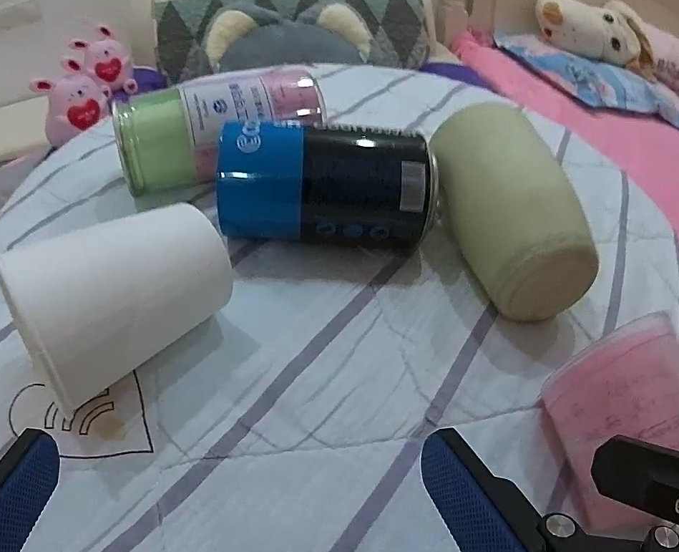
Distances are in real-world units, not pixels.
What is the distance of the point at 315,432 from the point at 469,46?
1.229 m

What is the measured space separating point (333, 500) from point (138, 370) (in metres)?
0.099

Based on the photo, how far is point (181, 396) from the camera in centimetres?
16.7

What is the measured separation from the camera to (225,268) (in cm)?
17.6

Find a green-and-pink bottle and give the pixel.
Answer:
(217, 128)

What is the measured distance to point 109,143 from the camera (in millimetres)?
321

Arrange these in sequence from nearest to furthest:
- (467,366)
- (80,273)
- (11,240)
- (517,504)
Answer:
(517,504) → (80,273) → (467,366) → (11,240)

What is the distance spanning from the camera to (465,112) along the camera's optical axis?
0.232 m

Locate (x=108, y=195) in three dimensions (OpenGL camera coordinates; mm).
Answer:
(-154, 58, -266)

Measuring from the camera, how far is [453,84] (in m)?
0.449

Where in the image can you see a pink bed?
(677, 178)

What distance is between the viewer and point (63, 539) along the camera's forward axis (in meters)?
0.116

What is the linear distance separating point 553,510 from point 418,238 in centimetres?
14.7

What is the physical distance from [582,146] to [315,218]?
32.5 cm

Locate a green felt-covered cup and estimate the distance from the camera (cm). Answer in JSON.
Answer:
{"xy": [511, 207], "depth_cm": 19.3}

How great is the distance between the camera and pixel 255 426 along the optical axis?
0.530 ft

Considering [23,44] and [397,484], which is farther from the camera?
[23,44]

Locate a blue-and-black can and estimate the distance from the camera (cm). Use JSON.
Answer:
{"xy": [318, 186], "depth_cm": 20.7}

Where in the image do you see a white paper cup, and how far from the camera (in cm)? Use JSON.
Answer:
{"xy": [111, 301], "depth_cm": 13.5}

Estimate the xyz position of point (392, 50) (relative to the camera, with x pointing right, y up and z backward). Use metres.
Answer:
(0.152, 0.538, -0.966)

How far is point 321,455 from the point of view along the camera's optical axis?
0.511ft

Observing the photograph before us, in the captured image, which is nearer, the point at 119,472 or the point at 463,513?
the point at 463,513
